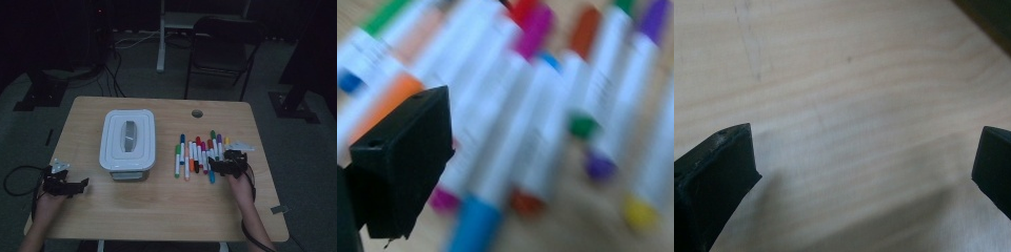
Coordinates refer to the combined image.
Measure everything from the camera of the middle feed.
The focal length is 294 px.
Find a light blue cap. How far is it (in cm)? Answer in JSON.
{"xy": [475, 225], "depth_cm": 12.3}
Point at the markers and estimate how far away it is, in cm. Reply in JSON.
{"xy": [535, 90], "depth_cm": 16.0}
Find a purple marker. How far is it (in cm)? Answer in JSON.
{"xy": [628, 90], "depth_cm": 16.1}
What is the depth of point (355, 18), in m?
0.209
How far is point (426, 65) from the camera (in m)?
0.168
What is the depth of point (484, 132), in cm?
14.7
